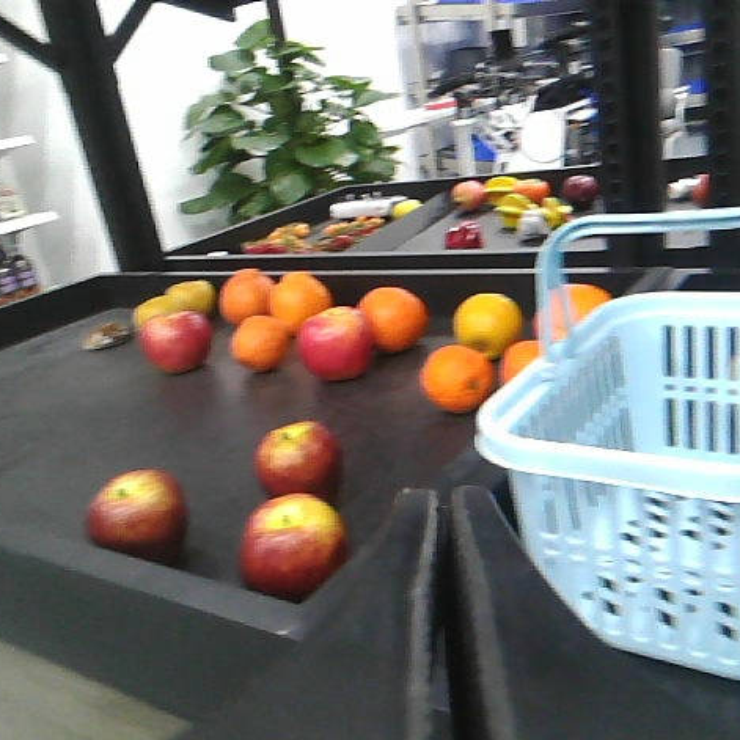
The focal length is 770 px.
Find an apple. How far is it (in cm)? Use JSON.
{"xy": [293, 549], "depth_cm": 52.6}
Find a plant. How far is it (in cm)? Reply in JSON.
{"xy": [286, 134], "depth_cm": 290.9}
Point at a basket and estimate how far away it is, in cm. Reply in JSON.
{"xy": [677, 440], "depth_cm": 66.0}
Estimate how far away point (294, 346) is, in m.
1.171
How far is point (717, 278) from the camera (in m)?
0.939
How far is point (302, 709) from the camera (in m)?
0.063
